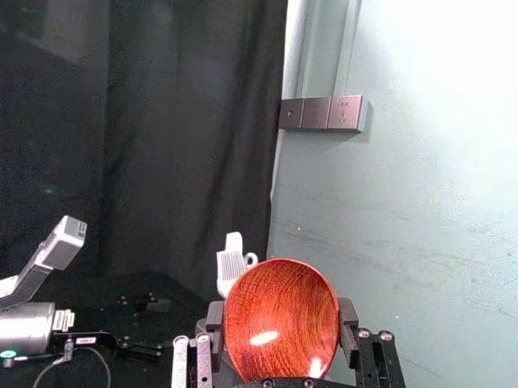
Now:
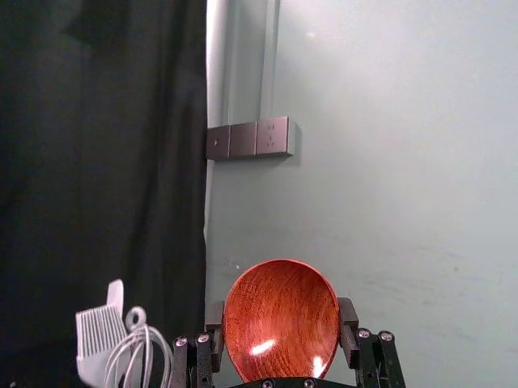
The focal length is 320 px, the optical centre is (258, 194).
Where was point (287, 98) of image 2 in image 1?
[363, 75]
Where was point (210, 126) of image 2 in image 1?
[284, 98]
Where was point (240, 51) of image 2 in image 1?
[320, 24]
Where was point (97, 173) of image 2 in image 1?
[186, 136]
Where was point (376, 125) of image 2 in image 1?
[450, 111]
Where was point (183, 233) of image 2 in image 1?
[252, 193]
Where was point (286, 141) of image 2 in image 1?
[357, 118]
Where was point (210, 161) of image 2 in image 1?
[281, 130]
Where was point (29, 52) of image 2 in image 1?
[139, 28]
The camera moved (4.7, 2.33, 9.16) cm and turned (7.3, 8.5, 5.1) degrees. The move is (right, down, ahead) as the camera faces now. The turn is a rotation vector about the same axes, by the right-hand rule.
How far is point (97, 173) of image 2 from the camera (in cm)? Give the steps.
Match in image 1: (186, 136)
Lens distortion: small
With the camera's turn undone = (186, 136) rotated by (-7.3, -8.5, -5.1) degrees = (132, 185)
Disparity in x = 132 - 97 = 35 px
Pixels from centre = 132 - 258 = -126 px
Depth = (focal length · move right - pixels from centre · move ahead) / disparity = (320 · 4.7 - (-126) · 9.16) / 35 = (1504 - (-1154.16)) / 35 = 2658.16 / 35 = 75.9 cm
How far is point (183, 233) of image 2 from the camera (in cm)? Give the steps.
Match in image 1: (252, 193)
Lens distortion: small
With the camera's turn undone = (252, 193) rotated by (-7.3, -8.5, -5.1) degrees = (206, 237)
Disparity in x = 206 - 183 = 23 px
Pixels from centre = 206 - 258 = -52 px
Depth = (focal length · move right - pixels from centre · move ahead) / disparity = (320 · 4.7 - (-52) · 9.16) / 23 = (1504 - (-476.32)) / 23 = 1980.32 / 23 = 86.1 cm
